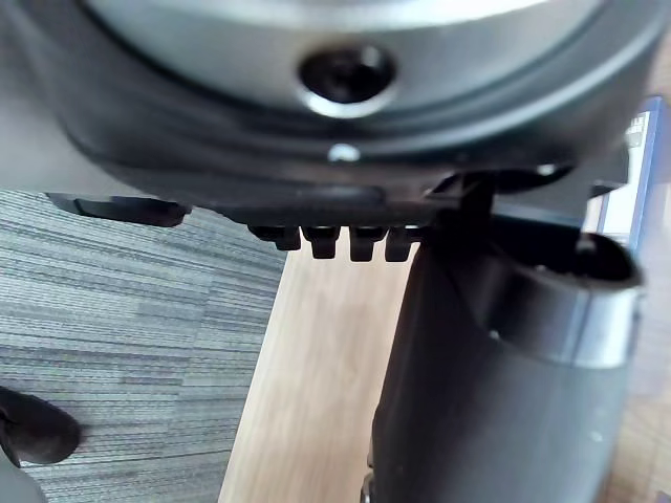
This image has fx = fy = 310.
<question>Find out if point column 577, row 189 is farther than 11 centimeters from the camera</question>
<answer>No</answer>
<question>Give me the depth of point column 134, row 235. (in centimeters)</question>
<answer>47 centimeters</answer>
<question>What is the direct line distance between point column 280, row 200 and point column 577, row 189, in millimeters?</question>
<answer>55 millimeters</answer>
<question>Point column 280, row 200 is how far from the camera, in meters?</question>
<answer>0.06 meters</answer>
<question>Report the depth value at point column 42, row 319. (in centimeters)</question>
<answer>41 centimeters</answer>
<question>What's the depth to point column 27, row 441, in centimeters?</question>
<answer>39 centimeters</answer>
